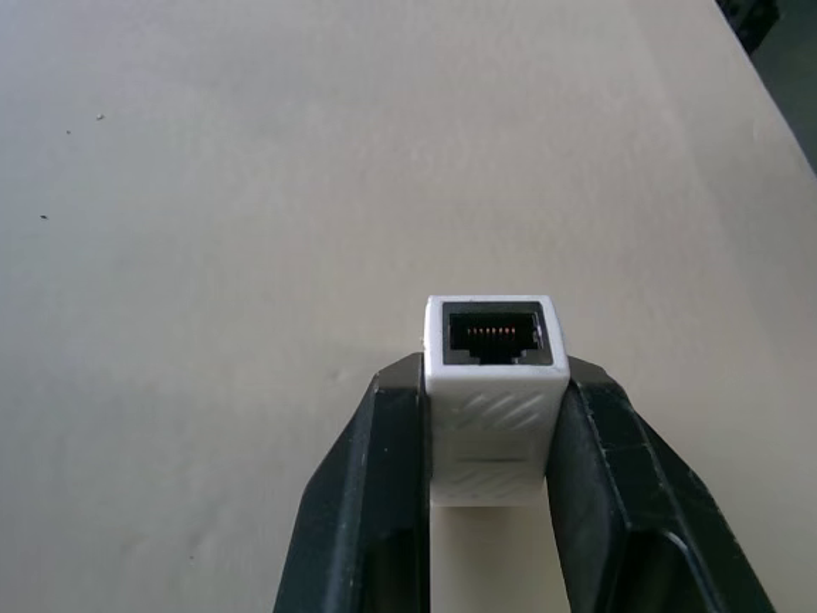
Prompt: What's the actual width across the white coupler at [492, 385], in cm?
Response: 1.9 cm

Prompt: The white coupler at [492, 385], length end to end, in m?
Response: 0.036 m

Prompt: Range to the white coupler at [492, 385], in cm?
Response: 7.9 cm

